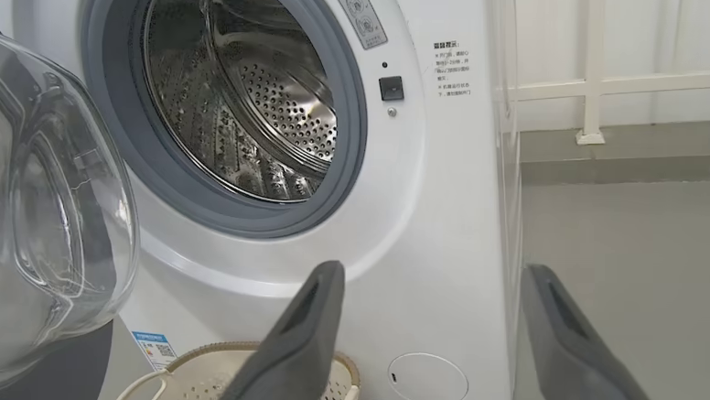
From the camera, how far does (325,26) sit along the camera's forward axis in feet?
1.32

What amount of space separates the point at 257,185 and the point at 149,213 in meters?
0.14

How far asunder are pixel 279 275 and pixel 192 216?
0.419 feet

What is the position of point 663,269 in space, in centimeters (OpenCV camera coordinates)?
(55.6, 12.6, 75.0)

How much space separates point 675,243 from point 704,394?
363 mm

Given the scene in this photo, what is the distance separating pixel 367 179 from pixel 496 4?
206 mm

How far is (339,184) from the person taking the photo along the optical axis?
482mm

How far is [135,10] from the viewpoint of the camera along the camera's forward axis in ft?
1.69

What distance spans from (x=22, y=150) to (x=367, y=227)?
30.2cm

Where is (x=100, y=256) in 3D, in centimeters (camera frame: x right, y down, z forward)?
(-21.5, 4.8, 41.3)

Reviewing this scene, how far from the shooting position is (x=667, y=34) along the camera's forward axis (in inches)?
38.11

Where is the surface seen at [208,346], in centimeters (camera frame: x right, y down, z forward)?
(-19.8, 19.9, 64.5)

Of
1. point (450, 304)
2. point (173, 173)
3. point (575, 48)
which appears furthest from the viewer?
point (575, 48)

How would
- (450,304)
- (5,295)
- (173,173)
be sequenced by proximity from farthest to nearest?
(173,173) > (450,304) > (5,295)

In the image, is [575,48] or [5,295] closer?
[5,295]

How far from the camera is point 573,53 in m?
1.05

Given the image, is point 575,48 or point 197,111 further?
point 575,48

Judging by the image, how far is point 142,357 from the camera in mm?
861

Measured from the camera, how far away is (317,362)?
8.2 centimetres

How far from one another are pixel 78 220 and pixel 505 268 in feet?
1.27

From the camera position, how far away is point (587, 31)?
1003 millimetres

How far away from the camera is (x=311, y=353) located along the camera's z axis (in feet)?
0.26

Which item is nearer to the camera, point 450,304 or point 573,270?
point 450,304
